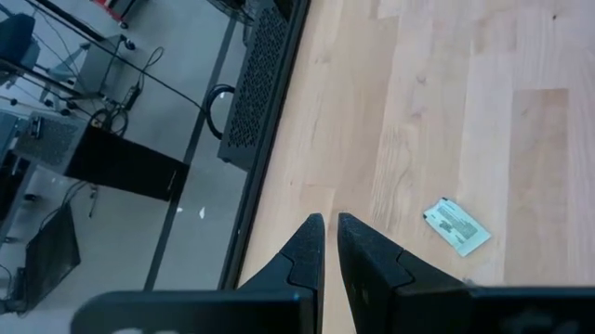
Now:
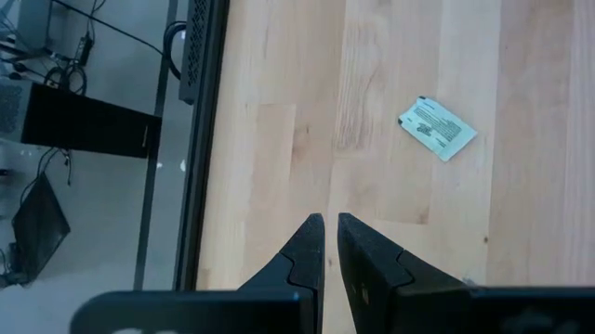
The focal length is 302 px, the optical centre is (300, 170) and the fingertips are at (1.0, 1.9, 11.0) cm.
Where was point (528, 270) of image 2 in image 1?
out of view
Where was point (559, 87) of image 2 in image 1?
[559, 208]
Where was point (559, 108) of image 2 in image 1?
[559, 225]
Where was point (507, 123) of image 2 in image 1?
[516, 231]
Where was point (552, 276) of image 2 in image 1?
out of view
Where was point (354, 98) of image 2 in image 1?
[386, 190]
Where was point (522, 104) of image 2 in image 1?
[529, 216]
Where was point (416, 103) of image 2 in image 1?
[439, 203]
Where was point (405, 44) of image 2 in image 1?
[432, 153]
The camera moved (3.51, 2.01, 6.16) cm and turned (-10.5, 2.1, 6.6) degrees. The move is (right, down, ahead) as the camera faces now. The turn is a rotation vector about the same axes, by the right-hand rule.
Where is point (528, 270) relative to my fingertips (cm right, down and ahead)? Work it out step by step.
Same point in image 1: out of view, so can't triangulate
Estimated depth ~ 23.7 cm
Right of the camera ~ 18.2 cm
Down from the camera ~ 8.0 cm
Offset = (right, down, depth) - fingertips = (18.2, 8.0, 23.7) - (1.0, 1.9, 11.0) = (17.2, 6.1, 12.7) cm
Would closing now pinch that exact spot? no
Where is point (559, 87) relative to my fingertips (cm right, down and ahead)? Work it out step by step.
Same point in image 1: (559, 208)
Lens distortion: small
Corrected for the turn = (559, 208) rotated by (10.5, -2.1, -6.6) degrees = (540, 124)
Disparity in y = 124 - 87 = 37 px
Pixels from centre = 124 - 170 = -46 px
Depth = (focal length * move down - pixels from centre * move ahead) / disparity = (302 * 2.01 - (-46) * 6.16) / 37 = (607.02 - (-283.36)) / 37 = 890.38 / 37 = 24.1 cm
Right of the camera ~ 21.0 cm
Down from the camera ~ -6.7 cm
Offset = (right, down, depth) - fingertips = (21.0, -6.7, 24.1) - (1.0, 1.9, 11.0) = (20.0, -8.6, 13.1) cm
Would closing now pinch that exact spot? no
